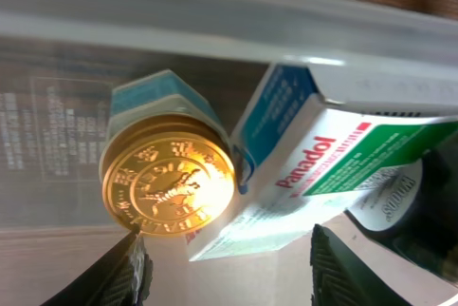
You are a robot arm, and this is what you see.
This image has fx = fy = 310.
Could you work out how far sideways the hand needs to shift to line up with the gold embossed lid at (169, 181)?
left: 1.3 centimetres
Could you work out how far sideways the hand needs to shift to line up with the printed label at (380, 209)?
right: 5.6 centimetres
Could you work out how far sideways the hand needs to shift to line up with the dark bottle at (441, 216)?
right: 6.7 centimetres
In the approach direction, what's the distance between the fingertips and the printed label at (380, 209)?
1.2 centimetres
